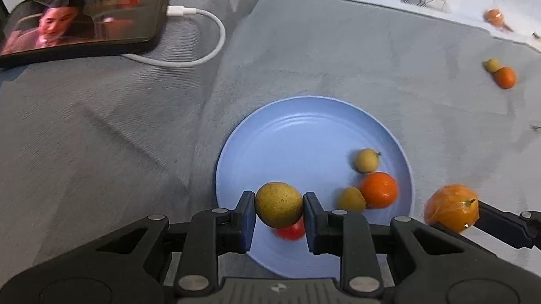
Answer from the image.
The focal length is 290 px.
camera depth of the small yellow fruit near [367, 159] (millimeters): 289
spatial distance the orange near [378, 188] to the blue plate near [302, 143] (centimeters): 9
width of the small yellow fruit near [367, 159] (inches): 1
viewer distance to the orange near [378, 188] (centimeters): 26
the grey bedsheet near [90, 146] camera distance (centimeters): 13
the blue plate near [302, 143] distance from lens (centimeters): 31
